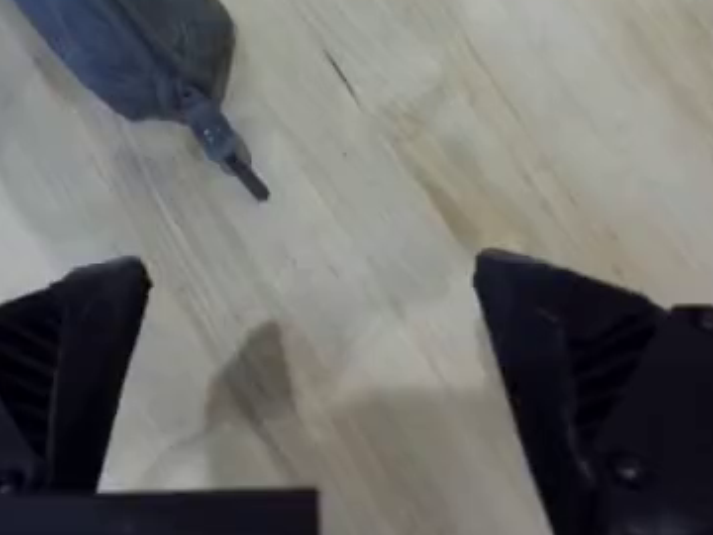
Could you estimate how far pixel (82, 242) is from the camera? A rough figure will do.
~37 centimetres

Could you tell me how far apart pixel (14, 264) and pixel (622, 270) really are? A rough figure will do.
~31 centimetres

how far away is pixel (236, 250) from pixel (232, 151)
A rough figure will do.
~5 centimetres

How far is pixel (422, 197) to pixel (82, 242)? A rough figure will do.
~18 centimetres

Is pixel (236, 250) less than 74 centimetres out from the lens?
yes

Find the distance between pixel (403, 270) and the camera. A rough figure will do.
~37 centimetres

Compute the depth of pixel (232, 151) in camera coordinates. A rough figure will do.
~35 centimetres

